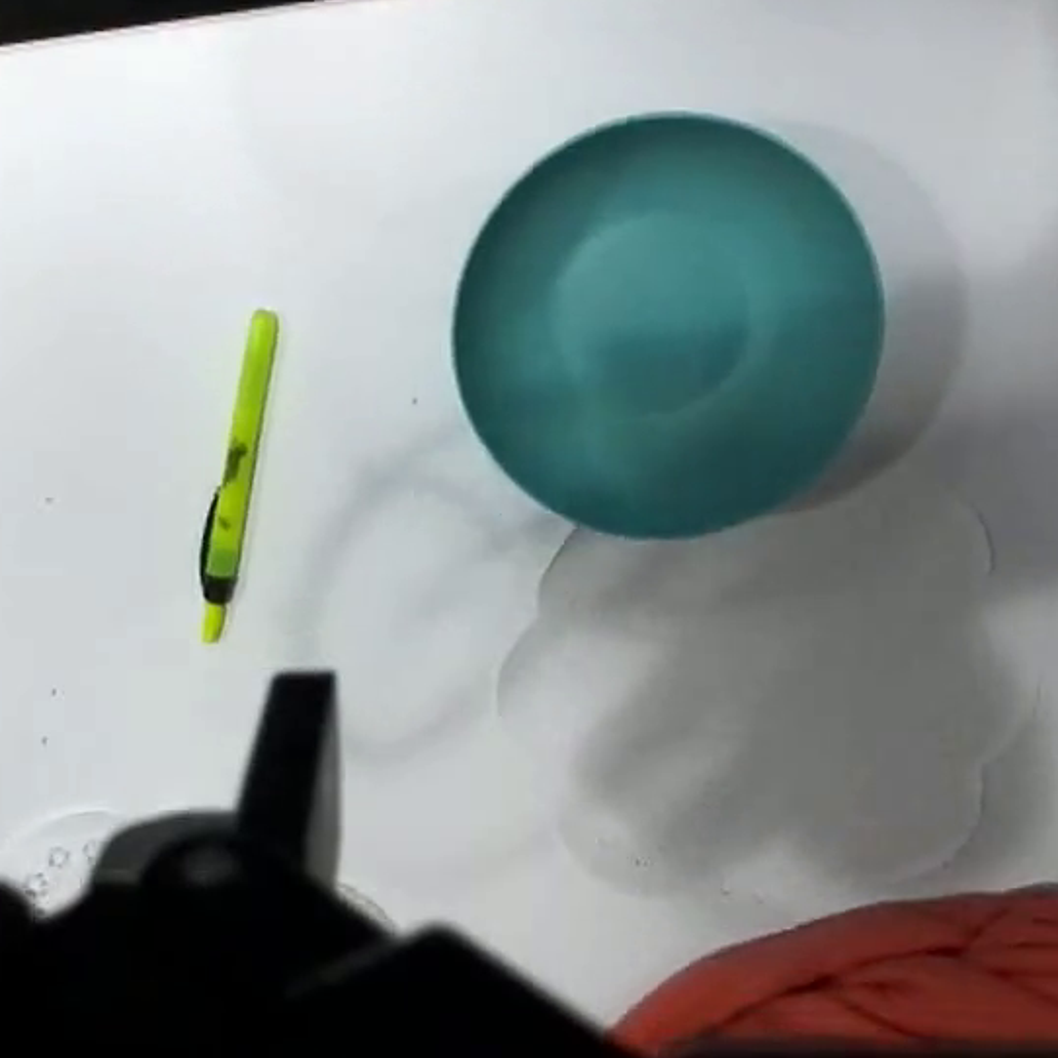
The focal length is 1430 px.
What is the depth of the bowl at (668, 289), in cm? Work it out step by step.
Physical span ≈ 18.1 cm
Opposite edges: (453, 325), (883, 325)
Apparent span = 883 - 453 = 430 px
Distance = focal length * physical span / apparent span = 1430 * 18.1 / 430 = 60.2 cm
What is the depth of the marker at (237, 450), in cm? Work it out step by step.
Physical span ≈ 15.8 cm
Opposite edges: (205, 643), (261, 312)
Apparent span = sqrt((261 - 205)^2 + (643 - 312)^2) = 336 px
Distance = focal length * physical span / apparent span = 1430 * 15.8 / 336 = 67.2 cm
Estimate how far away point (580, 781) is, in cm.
70.2
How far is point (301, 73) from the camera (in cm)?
60.7
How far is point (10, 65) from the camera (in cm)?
60.4
